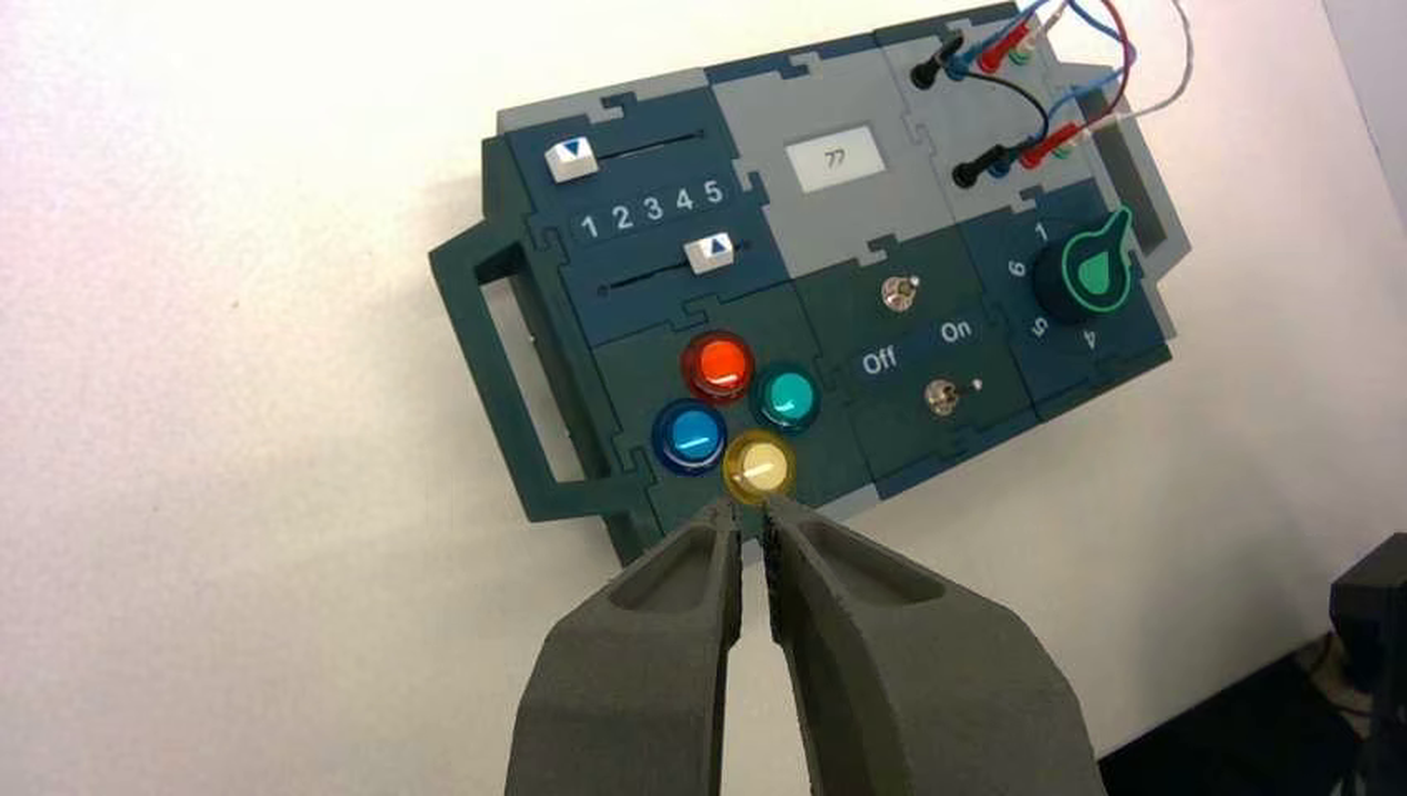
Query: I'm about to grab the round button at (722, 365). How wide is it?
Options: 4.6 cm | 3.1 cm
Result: 3.1 cm
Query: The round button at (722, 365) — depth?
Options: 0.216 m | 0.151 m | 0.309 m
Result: 0.309 m
